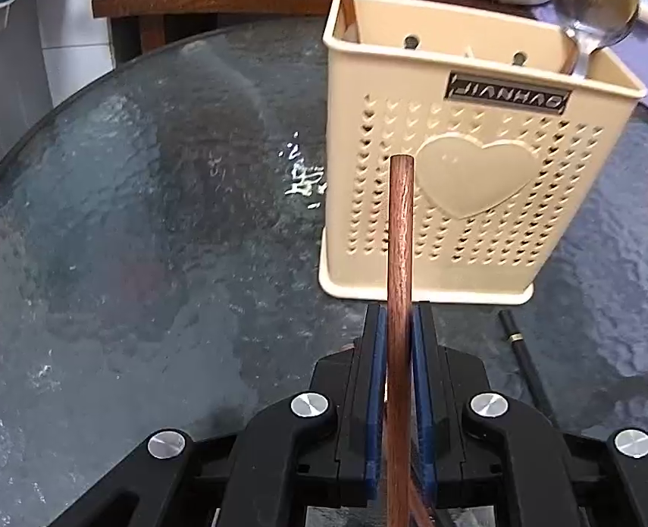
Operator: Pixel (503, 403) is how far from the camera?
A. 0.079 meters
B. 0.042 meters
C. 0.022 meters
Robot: A
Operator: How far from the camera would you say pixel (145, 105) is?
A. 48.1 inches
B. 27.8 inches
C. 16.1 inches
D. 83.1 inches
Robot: C
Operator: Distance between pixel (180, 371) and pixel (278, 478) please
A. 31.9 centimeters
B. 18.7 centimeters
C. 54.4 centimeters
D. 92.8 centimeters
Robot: B
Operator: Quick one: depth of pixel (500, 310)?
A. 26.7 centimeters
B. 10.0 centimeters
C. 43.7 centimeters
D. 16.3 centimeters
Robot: A
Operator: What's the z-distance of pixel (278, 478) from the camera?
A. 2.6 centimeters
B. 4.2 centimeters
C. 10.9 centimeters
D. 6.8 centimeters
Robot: D
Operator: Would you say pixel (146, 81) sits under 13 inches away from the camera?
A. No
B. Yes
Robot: A
